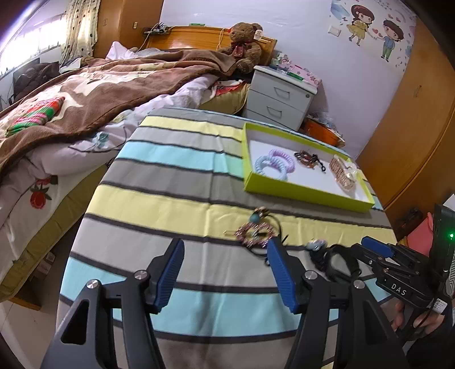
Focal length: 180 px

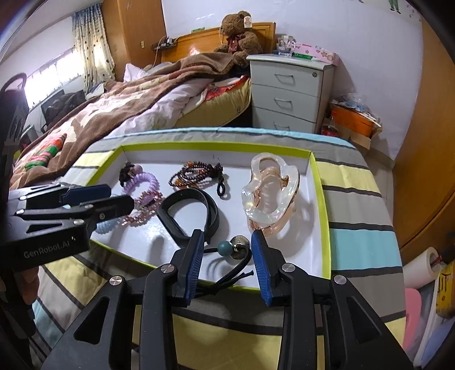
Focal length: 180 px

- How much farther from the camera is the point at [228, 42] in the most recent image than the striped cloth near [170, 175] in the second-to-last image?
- 24.4 inches
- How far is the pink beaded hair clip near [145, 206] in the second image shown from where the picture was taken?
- 7.2 inches
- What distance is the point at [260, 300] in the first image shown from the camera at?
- 5.9 inches
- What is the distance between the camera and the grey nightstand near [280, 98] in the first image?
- 35.4 inches
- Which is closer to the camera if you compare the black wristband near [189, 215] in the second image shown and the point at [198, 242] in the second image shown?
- the point at [198, 242] in the second image shown
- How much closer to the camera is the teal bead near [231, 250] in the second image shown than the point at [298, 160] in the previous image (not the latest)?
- 7.3 inches
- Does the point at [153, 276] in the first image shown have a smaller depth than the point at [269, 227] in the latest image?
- yes
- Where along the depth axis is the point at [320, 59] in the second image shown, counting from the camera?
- 26.7 inches
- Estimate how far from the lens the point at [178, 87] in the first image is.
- 23.8 inches
